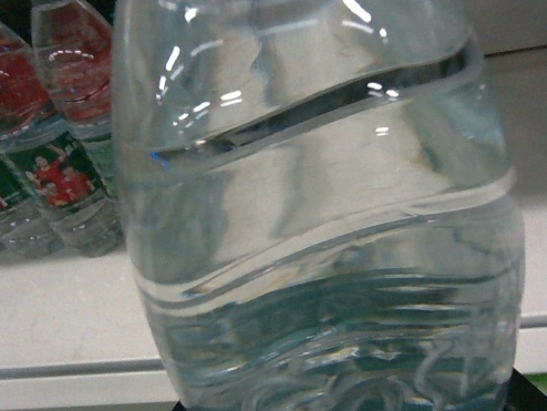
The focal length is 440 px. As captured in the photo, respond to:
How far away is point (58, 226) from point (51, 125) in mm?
92

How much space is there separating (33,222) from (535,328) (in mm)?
397

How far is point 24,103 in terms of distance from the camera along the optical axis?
1.029ft

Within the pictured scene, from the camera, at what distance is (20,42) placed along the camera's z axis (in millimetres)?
312

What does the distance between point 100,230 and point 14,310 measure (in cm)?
9.4

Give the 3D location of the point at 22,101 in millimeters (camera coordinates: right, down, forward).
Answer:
(-172, -72, 313)

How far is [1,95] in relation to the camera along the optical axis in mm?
308

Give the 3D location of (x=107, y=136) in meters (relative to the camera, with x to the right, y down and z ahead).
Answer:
(-0.115, -0.048, 0.313)

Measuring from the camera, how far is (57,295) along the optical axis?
14.66 inches

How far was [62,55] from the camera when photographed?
29.2cm

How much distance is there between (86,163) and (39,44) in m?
0.09

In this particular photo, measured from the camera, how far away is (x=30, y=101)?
314mm

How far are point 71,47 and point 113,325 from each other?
0.20 metres

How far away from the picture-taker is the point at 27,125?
12.53 inches

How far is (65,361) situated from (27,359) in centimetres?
3.4

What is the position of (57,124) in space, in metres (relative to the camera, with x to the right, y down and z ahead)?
(-0.156, -0.058, 0.326)

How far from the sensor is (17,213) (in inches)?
15.06

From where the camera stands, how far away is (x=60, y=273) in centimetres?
39.4
